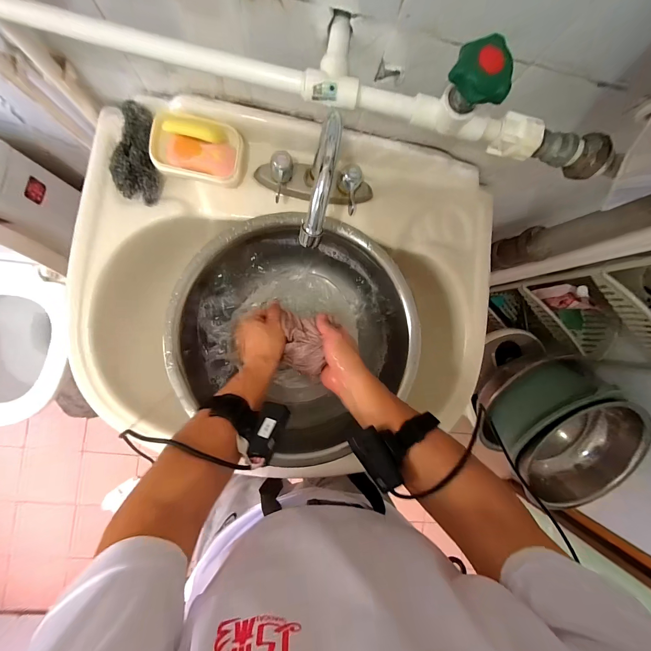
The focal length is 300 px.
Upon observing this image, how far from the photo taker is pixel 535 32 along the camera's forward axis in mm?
295

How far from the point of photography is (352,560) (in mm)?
237

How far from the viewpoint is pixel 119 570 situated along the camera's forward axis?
210 mm

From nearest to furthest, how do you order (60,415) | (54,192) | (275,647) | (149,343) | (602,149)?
(275,647) < (602,149) < (149,343) < (54,192) < (60,415)

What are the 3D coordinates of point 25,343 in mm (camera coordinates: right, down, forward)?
(-977, 57, 989)

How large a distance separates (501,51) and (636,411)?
1027 millimetres

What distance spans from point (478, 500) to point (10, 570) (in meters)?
1.774

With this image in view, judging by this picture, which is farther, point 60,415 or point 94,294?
point 60,415

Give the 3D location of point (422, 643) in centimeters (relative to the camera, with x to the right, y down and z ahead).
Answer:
(5.3, 17.3, 16.6)

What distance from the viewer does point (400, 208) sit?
0.490m

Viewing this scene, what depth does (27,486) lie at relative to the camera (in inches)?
46.16

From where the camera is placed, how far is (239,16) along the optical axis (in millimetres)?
306

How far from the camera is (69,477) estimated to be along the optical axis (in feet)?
3.964

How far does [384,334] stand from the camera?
1.815 feet

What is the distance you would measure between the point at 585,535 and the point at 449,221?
1.241 meters

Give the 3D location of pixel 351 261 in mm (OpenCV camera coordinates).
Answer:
(46, -113, 542)

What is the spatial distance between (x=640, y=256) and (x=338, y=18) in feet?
2.651

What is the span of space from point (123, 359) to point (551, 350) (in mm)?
1466

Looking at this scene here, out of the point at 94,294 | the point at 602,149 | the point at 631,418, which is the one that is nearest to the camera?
the point at 602,149

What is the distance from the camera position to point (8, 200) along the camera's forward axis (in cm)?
58.0

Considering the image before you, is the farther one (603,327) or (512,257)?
(603,327)

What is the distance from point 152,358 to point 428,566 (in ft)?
1.538

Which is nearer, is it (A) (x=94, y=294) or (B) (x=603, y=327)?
(A) (x=94, y=294)
